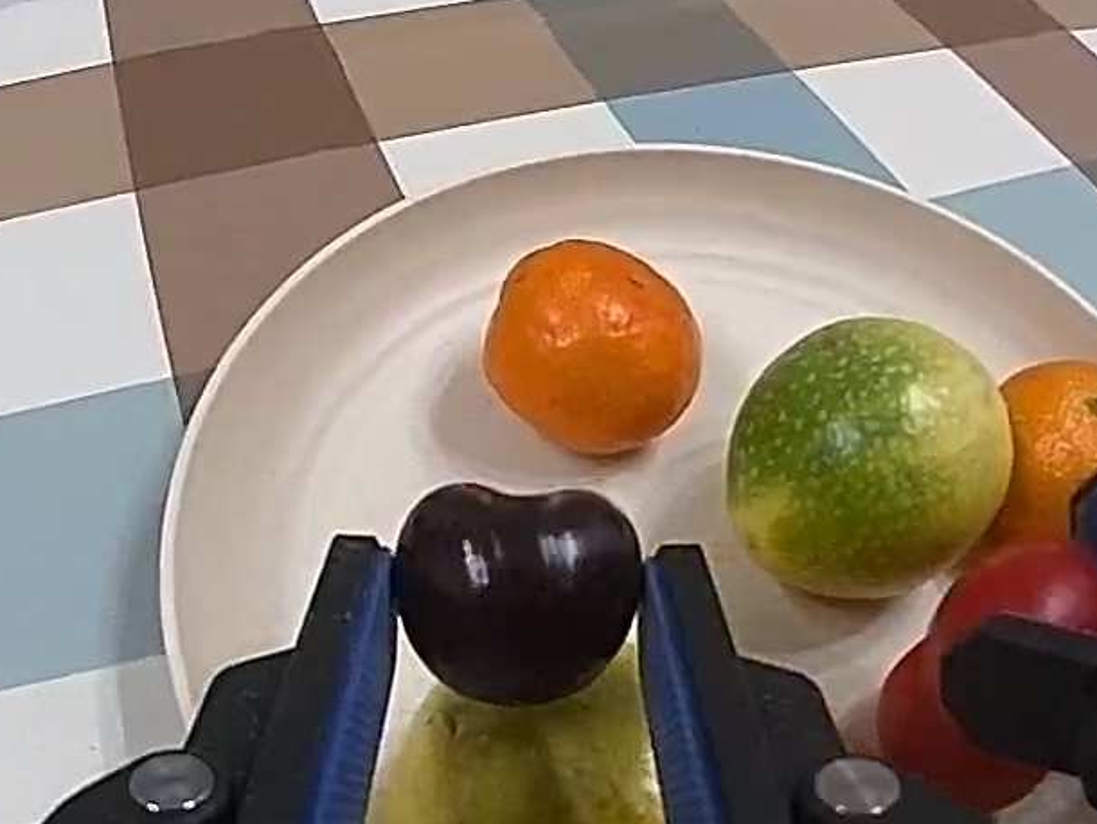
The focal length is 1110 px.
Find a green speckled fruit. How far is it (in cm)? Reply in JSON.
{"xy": [873, 436], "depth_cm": 17.5}
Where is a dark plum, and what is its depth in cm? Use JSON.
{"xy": [513, 600], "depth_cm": 11.5}
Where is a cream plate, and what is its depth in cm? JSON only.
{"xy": [344, 403], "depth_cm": 21.8}
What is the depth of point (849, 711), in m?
0.18
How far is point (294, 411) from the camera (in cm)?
20.9
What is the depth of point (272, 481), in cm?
19.9
